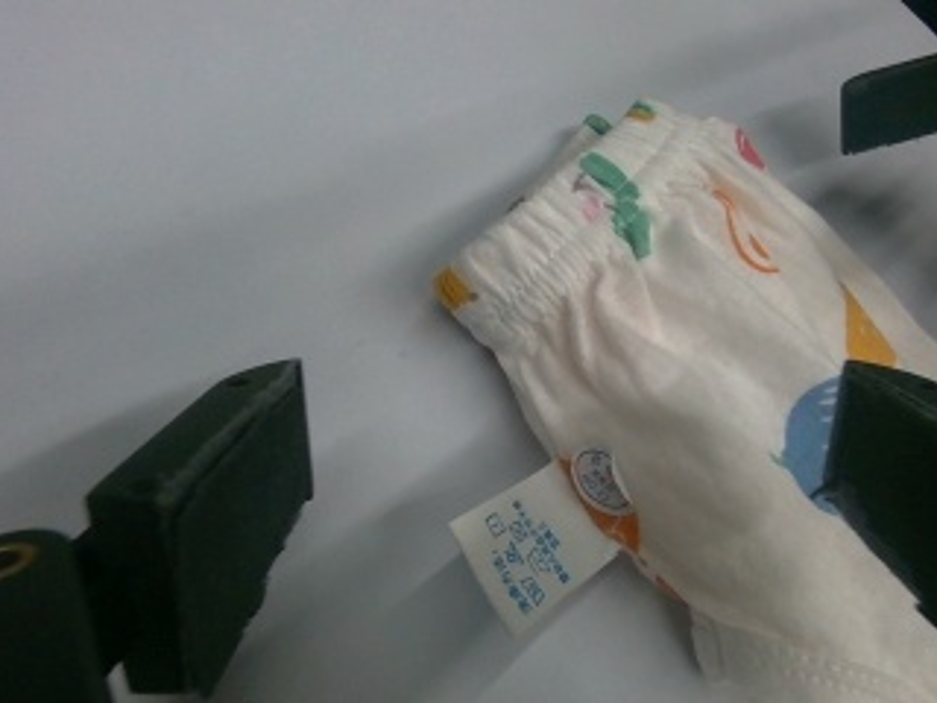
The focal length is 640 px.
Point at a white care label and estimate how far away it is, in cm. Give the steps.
Location: (537, 549)
Edge pixels: (481, 580), (581, 509)
Span in the image = sqrt((581 - 481)**2 + (580 - 509)**2) = 123 px
Real span ~ 2.3 cm
Distance from the camera = focal length * real span / span in the image = 640 * 2.3 / 123 = 12.0 cm
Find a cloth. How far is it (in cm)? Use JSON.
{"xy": [660, 291], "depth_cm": 13.1}
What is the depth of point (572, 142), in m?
0.183
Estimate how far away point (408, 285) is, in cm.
14.4
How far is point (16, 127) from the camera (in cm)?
12.6
